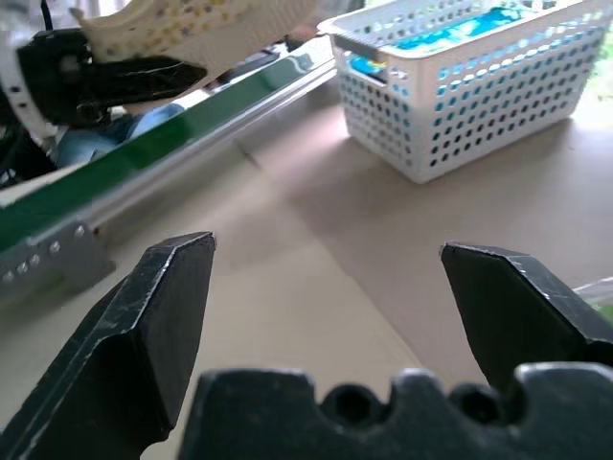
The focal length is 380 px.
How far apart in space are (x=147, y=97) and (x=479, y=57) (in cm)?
27.5

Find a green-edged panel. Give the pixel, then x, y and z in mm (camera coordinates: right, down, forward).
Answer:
(171,135), at (-147, -103, 421)

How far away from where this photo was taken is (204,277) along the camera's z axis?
0.314ft

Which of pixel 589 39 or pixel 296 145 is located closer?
pixel 589 39

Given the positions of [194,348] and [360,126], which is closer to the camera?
[194,348]

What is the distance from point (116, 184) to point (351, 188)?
0.777ft

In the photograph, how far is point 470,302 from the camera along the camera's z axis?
0.090 meters

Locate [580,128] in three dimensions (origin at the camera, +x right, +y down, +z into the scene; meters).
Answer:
(0.308, -0.109, 0.416)

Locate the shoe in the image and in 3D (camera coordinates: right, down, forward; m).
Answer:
(192, 24), at (-0.084, -0.153, 0.282)

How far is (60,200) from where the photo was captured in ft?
1.146

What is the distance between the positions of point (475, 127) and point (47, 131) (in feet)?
1.244

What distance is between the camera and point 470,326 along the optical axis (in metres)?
0.091

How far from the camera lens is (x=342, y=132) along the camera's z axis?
1.666 feet

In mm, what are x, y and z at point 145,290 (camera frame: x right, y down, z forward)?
(-27, 11, 65)

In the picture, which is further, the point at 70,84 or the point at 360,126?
the point at 360,126

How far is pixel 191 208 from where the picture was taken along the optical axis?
1.435 feet

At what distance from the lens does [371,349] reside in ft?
0.851

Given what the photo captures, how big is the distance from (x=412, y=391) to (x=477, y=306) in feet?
0.153

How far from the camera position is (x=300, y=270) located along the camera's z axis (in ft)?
1.083
